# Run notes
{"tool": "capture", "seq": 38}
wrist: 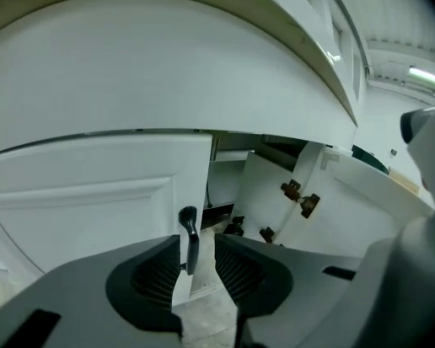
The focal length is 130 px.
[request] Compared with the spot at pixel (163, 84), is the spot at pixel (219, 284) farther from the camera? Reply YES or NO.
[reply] YES
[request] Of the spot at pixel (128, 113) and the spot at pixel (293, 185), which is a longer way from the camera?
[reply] the spot at pixel (293, 185)
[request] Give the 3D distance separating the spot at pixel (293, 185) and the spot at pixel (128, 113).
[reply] 367 millimeters
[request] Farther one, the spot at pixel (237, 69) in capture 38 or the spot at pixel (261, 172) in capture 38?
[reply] the spot at pixel (261, 172) in capture 38
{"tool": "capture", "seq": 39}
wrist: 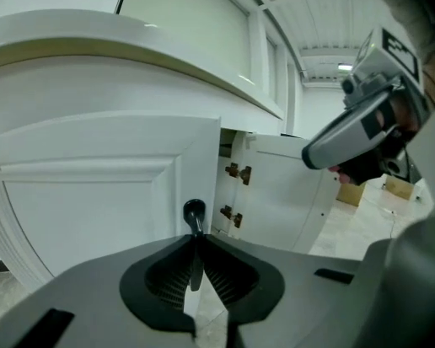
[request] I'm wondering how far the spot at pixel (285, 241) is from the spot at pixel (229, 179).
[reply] 289 millimeters
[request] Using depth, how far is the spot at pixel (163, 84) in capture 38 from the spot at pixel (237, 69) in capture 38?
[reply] 52 millimeters
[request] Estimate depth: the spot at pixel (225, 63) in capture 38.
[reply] 70 millimeters
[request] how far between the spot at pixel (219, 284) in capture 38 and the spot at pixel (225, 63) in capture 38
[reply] 529 millimeters
